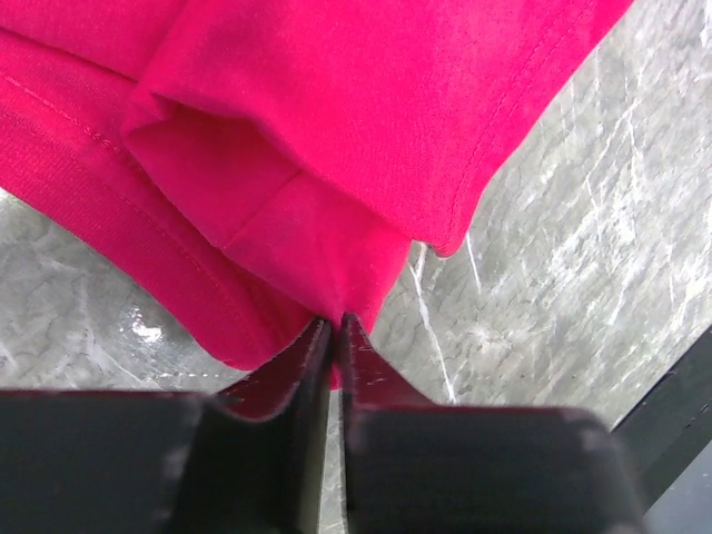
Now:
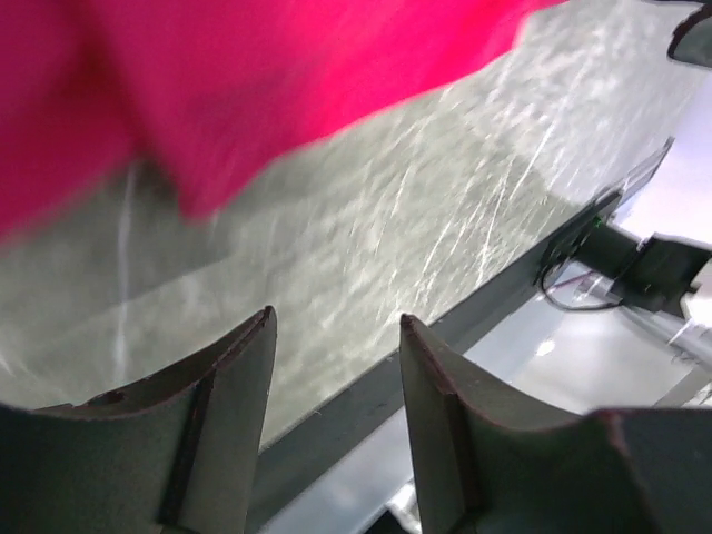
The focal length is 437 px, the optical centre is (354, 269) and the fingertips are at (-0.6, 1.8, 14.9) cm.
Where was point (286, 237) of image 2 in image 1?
[539, 270]
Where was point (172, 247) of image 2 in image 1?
[458, 311]
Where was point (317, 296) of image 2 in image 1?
[591, 302]
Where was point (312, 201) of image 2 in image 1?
[548, 234]
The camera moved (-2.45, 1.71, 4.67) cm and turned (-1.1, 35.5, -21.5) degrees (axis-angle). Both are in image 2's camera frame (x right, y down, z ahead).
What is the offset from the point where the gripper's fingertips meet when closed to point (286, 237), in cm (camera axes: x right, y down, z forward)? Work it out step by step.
Match in image 1: (539, 270)
Lens distortion: small
With the camera's turn undone = (539, 270) rotated by (1.1, -35.5, 21.5) degrees = (252, 276)
Shift in y = 276 − 237 = 39 px
Pixels from centre = 276 − 269 = 7 px
Depth = (focal length × move down − pixels from centre × move ahead) / shift = (437 × 1.71 − 7 × 4.67) / 39 = (747.27 − 32.69) / 39 = 714.58 / 39 = 18.3 cm
Right of the camera = (x − centre x) × depth / focal length = (286 − 354) × 18.3 / 437 = -2.8 cm
Down from the camera = (y − centre y) × depth / focal length = (237 − 269) × 18.3 / 437 = -1.3 cm
From the fingertips = (right, down, depth) − fingertips = (-2.8, -1.3, 18.3) − (-0.6, 1.8, 14.9) = (-2.2, -3.1, 3.4) cm
Between the fingers? no
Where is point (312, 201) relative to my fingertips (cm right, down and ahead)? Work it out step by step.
Match in image 1: (548, 234)
Lens distortion: small
With the camera's turn undone = (548, 234) rotated by (1.1, -35.5, 21.5) degrees = (272, 247)
Shift in y = 247 − 201 = 46 px
Pixels from centre = 247 − 269 = -22 px
Depth = (focal length × move down − pixels from centre × move ahead) / shift = (437 × 1.71 − (-22) × 4.67) / 46 = (747.27 − (-102.74)) / 46 = 850.01 / 46 = 18.5 cm
Right of the camera = (x − centre x) × depth / focal length = (312 − 354) × 18.5 / 437 = -1.8 cm
Down from the camera = (y − centre y) × depth / focal length = (201 − 269) × 18.5 / 437 = -2.9 cm
From the fingertips = (right, down, depth) − fingertips = (-1.8, -2.9, 18.5) − (-0.6, 1.8, 14.9) = (-1.2, -4.7, 3.6) cm
Between the fingers? no
